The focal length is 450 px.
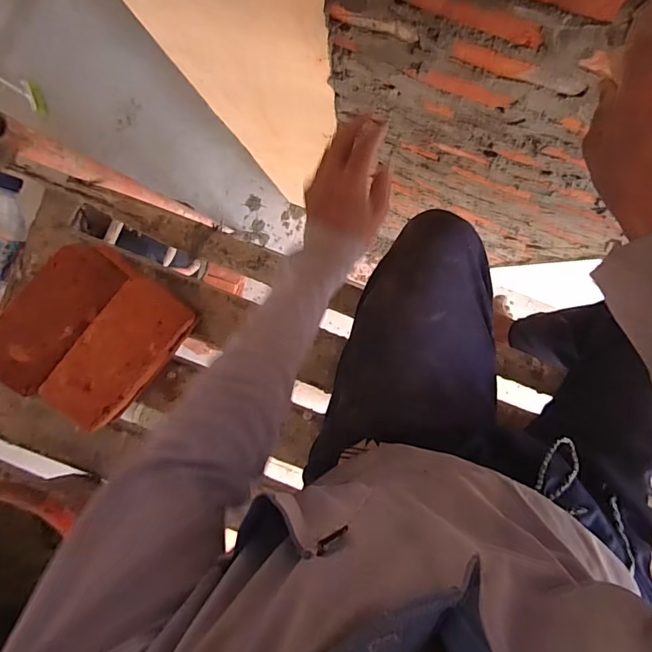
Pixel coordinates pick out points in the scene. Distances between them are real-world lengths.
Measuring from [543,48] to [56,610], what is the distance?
551mm

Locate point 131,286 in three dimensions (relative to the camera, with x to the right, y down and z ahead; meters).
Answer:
(-0.210, -0.049, 0.507)

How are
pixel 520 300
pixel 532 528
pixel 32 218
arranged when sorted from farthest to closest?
pixel 520 300
pixel 32 218
pixel 532 528

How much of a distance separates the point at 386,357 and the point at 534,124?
34.8 cm

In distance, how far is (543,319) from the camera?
74.2 cm

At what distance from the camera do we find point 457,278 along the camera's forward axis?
500 millimetres

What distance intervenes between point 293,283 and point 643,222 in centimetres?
28.2

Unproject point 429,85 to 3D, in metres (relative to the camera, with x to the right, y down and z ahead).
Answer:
(0.132, -0.305, 0.519)

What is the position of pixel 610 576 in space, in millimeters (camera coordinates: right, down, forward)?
(214, 183, 358)

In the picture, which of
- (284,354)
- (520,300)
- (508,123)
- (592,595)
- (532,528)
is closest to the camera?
(592,595)

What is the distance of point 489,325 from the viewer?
531mm

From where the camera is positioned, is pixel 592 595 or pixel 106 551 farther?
pixel 106 551

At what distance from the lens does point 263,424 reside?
414 mm

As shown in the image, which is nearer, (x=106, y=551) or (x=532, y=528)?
(x=106, y=551)

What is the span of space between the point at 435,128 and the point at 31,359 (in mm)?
589

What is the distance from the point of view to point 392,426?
48.3cm

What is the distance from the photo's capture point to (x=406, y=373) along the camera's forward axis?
489 mm

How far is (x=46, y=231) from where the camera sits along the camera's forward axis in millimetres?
589

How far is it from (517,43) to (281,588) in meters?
0.477

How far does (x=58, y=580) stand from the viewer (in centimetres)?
28.5

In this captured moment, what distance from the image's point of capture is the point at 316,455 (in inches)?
20.94

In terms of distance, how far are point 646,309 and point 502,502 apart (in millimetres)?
177

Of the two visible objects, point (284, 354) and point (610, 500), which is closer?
point (284, 354)
